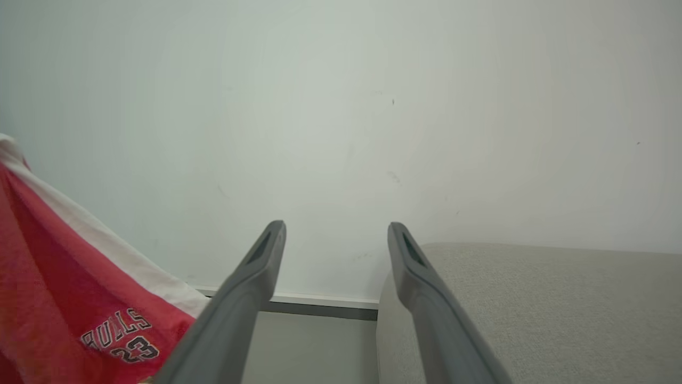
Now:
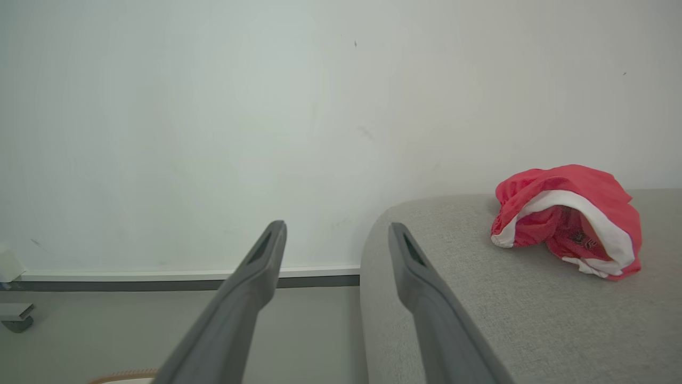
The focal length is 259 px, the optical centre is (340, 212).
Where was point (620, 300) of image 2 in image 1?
[622, 352]
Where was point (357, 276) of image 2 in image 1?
[375, 311]
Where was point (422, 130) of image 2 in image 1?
[446, 180]
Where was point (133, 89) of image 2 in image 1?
[198, 123]
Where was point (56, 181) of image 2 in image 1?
[113, 192]
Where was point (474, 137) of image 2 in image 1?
[494, 191]
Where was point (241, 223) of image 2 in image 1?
hidden
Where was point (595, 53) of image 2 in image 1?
[609, 125]
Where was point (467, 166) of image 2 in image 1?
[486, 216]
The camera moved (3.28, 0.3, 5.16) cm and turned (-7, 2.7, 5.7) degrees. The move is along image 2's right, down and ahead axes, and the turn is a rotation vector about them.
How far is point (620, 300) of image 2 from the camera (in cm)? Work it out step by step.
In image 1: (622, 352)
Lens distortion: too large to triangulate
Estimated depth ≈ 22.5 cm
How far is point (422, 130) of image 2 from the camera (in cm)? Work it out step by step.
In image 1: (446, 180)
Lens distortion: small
Without the rotation = (446, 180) rotated by (7, -2.7, -5.7) degrees = (429, 138)
Shift in y = 138 - 130 = 8 px, too small to triangulate
Estimated depth ≈ 54.9 cm
